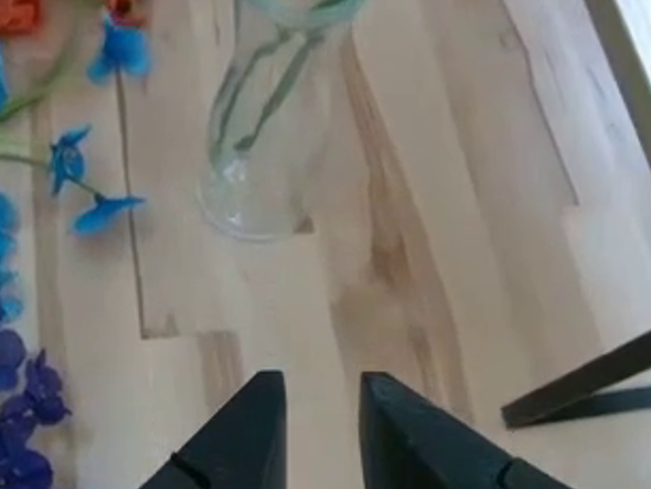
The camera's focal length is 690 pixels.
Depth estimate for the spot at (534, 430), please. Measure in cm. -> It's 31.8 cm away.
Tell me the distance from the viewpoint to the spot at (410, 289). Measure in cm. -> The spot at (410, 289) sits about 33.6 cm away.
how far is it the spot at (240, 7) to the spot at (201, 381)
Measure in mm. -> About 156 mm.
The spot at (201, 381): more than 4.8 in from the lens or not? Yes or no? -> yes
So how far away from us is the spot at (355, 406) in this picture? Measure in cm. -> Its depth is about 30.6 cm.
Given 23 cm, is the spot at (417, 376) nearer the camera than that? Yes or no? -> no
